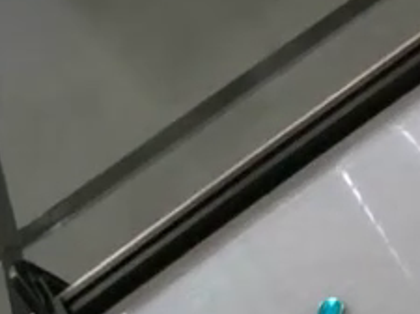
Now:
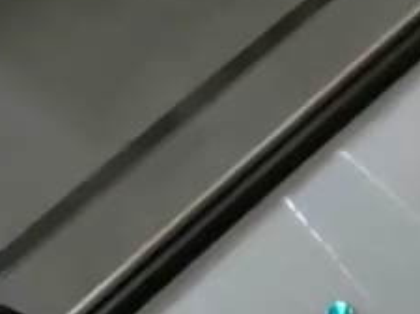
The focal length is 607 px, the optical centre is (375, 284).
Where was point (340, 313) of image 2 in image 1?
[331, 309]
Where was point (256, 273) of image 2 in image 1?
[262, 258]
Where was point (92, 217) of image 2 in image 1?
[153, 174]
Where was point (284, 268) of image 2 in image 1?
[290, 256]
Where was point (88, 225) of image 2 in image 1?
[149, 181]
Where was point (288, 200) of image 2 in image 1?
[303, 189]
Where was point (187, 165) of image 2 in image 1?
[248, 133]
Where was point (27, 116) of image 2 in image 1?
[104, 70]
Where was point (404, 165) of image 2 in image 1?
out of view
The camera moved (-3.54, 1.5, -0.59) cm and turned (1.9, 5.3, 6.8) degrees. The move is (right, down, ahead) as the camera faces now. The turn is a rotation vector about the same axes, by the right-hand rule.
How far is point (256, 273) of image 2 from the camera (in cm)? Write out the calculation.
In image 1: (262, 258)
Lens distortion: small
Corrected for the turn = (262, 258) rotated by (-1.9, -5.3, -6.8) degrees = (202, 295)
Shift in x = 202 - 256 = -54 px
Pixels from centre = 202 - 375 = -173 px
Depth = (focal length × move right - pixels from centre × move ahead) / shift = (607 × (-3.54) - (-173) × (-0.59)) / (-54) = (-2148.78 - 102.07) / (-54) = -2250.85 / (-54) = 41.7 cm
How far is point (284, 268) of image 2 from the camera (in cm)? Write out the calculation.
In image 1: (290, 256)
Lens distortion: small
Corrected for the turn = (290, 256) rotated by (-1.9, -5.3, -6.8) degrees = (230, 290)
Shift in x = 230 - 284 = -54 px
Pixels from centre = 230 - 375 = -145 px
Depth = (focal length × move right - pixels from centre × move ahead) / shift = (607 × (-3.54) - (-145) × (-0.59)) / (-54) = (-2148.78 - 85.55) / (-54) = -2234.33 / (-54) = 41.4 cm
